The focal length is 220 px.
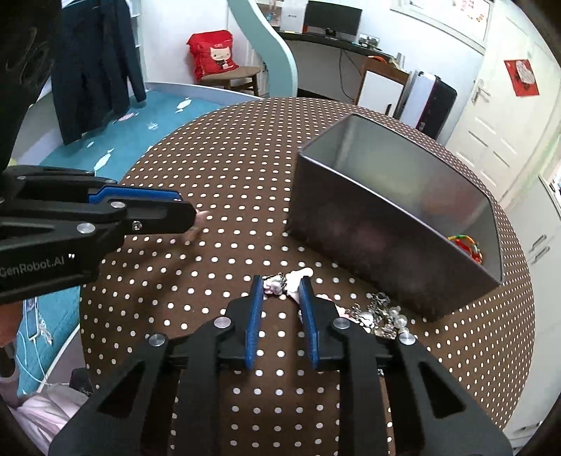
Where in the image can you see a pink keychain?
(295, 277)

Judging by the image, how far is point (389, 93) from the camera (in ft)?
3.569

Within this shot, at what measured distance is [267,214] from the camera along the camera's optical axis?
0.549ft

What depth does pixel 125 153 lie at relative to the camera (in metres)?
0.649

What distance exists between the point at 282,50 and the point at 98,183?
73.0 cm

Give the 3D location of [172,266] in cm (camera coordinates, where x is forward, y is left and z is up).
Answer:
(13.3, 7.3, -2.6)

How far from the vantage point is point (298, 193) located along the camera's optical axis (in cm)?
12.9

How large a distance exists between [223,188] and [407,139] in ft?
0.531

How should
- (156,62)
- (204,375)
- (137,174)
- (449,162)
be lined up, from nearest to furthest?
(204,375) < (137,174) < (449,162) < (156,62)

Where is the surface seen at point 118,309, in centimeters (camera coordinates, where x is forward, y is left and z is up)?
(10.8, 10.9, -5.4)

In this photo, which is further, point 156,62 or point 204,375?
point 156,62

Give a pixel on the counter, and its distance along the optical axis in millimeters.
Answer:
(217,168), 195 millimeters

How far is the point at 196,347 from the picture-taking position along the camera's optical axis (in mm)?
61

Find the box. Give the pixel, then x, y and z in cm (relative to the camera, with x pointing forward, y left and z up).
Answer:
(379, 228), at (10.8, -5.3, 0.0)

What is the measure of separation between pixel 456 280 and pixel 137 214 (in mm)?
168

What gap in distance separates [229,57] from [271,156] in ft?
5.813

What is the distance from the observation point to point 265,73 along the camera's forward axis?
5.894ft

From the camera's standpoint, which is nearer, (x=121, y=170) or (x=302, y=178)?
(x=302, y=178)

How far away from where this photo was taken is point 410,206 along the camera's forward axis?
0.180 m

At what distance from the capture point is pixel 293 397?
0.093 meters
